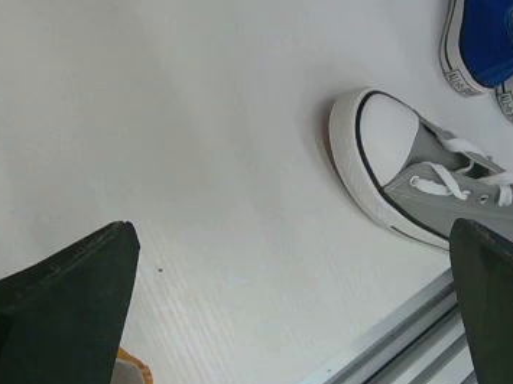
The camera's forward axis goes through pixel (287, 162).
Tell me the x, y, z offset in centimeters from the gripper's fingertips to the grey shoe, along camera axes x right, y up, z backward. [9.2, 0.9, -25.8]
